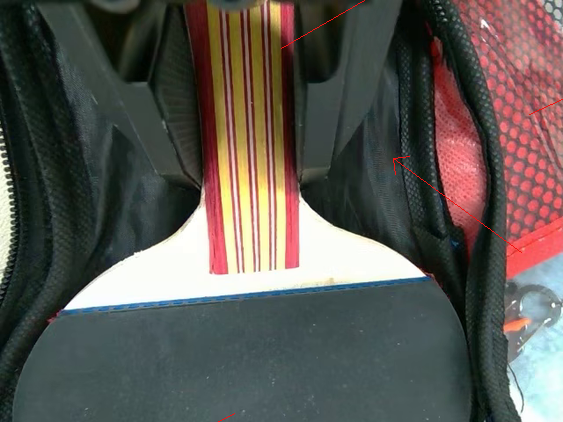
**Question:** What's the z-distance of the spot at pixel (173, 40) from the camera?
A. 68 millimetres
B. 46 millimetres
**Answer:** A. 68 millimetres

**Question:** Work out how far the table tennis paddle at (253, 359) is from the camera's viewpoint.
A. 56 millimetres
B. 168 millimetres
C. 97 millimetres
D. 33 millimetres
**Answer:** C. 97 millimetres

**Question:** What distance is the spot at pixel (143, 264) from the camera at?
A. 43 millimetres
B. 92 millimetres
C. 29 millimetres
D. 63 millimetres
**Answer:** B. 92 millimetres

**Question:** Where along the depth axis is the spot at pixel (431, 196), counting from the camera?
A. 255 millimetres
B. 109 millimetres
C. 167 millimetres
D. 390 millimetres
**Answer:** B. 109 millimetres

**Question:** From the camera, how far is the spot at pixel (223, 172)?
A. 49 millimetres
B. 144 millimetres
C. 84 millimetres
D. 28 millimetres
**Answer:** C. 84 millimetres

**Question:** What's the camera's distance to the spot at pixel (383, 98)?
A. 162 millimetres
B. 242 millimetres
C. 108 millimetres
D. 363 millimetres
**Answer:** C. 108 millimetres

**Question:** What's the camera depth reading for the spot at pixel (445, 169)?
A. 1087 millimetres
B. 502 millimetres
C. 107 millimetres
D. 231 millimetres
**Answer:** C. 107 millimetres

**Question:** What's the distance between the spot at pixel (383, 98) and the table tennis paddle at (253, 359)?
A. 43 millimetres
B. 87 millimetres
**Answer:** B. 87 millimetres

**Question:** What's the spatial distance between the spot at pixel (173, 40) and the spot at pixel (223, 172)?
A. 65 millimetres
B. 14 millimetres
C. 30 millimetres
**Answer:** C. 30 millimetres

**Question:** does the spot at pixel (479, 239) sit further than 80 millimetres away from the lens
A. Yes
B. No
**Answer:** A. Yes

